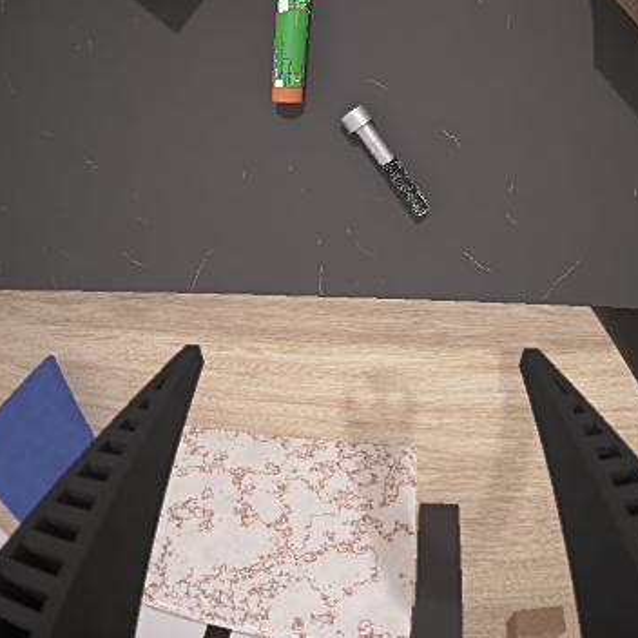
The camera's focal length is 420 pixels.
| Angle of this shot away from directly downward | 34 deg |
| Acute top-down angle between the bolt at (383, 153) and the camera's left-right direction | 51 deg |
